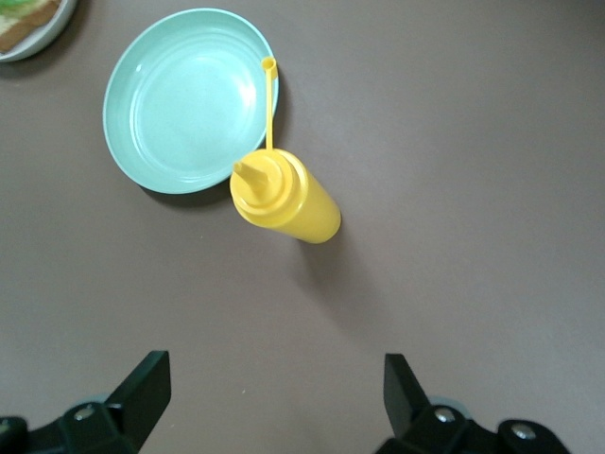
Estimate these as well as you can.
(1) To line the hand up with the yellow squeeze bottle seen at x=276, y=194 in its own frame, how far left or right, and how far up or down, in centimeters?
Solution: left by 0.4 cm, up by 7.4 cm
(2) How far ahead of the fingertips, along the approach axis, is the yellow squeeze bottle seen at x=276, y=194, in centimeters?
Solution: approximately 4.2 cm
